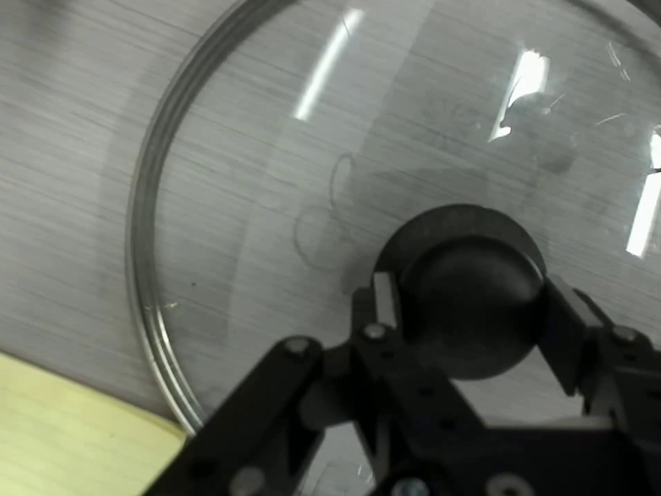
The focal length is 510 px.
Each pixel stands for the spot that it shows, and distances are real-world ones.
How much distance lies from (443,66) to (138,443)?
206mm

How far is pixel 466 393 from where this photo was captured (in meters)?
0.214

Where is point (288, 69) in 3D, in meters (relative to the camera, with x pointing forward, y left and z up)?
(0.202, 0.016, 0.071)

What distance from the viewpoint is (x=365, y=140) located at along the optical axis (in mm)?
203

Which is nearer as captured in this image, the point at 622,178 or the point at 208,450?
the point at 208,450

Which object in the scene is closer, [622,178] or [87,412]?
[622,178]

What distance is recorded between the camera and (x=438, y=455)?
3.14 inches

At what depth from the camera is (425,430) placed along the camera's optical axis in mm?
86

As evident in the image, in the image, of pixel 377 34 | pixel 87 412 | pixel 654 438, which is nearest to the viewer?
pixel 654 438

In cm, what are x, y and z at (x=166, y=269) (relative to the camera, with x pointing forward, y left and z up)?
(22.0, 6.9, -0.9)

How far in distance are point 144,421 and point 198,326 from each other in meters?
0.049

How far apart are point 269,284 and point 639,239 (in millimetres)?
156

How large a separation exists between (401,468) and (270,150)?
149mm

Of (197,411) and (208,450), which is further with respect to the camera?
(197,411)

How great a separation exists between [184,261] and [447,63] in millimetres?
135

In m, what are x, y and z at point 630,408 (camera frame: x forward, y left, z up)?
(0.089, -0.055, -0.030)

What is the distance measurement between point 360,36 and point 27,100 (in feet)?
0.449

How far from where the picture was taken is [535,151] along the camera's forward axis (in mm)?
199

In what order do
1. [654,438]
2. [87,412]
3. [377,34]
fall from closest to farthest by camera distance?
[654,438] < [377,34] < [87,412]

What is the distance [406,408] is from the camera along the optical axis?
92 mm

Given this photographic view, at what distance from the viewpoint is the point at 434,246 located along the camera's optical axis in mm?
155

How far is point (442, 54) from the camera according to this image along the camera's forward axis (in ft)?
0.642

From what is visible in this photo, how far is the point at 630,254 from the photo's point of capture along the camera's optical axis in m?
0.201
